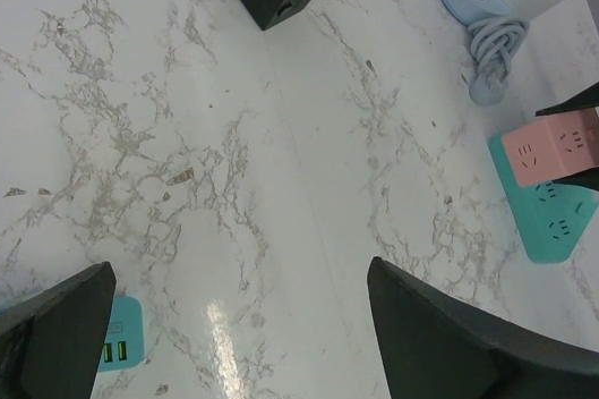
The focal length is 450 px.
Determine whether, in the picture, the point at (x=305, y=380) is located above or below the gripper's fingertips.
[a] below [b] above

[a] below

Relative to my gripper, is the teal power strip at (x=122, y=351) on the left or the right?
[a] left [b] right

[a] left

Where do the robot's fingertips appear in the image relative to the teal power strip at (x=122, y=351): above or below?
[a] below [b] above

[b] above

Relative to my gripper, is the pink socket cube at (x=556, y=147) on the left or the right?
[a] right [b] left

[a] right

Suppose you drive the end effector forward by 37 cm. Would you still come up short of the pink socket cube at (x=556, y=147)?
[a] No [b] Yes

[a] No

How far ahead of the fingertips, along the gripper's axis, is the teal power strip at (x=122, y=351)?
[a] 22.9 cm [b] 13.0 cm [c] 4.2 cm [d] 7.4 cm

[c] 4.2 cm

